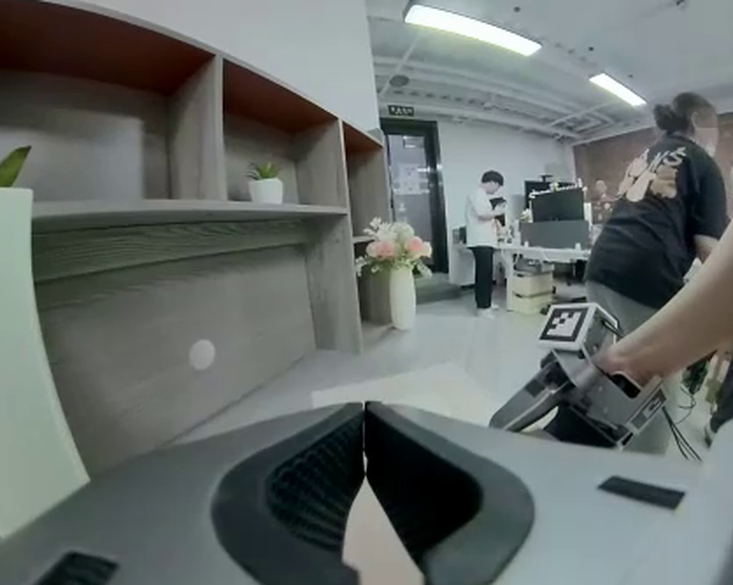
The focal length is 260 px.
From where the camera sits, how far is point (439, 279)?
3932 mm

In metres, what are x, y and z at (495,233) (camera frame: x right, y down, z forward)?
(1.413, -0.631, 2.699)

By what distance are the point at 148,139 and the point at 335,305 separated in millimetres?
491

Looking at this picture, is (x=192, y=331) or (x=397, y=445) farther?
(x=192, y=331)

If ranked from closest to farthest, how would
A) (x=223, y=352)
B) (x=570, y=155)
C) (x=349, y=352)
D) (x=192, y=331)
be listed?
1. (x=192, y=331)
2. (x=223, y=352)
3. (x=349, y=352)
4. (x=570, y=155)

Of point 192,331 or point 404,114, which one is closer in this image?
point 192,331

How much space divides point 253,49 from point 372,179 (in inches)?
24.65

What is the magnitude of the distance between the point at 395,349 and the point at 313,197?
16.32 inches

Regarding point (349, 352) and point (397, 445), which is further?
point (349, 352)

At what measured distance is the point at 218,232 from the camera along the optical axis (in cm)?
39.8

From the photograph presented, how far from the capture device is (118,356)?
274 mm

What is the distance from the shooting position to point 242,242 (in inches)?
17.79

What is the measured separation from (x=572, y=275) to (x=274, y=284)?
12.975ft

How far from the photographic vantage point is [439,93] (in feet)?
9.70

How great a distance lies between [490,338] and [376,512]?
1.726 ft

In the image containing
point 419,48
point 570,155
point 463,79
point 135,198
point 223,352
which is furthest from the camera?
point 570,155

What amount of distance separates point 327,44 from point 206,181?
84.8 centimetres

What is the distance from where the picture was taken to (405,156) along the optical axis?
11.681 ft

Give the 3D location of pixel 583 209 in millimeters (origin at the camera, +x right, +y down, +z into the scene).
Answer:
(1885, -695, 1872)

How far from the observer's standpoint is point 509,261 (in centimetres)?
275.8

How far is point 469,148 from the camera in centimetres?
363.3

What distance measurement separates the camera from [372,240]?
667 millimetres

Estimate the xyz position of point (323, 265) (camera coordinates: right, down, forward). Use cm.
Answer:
(-10.0, -6.3, 60.9)
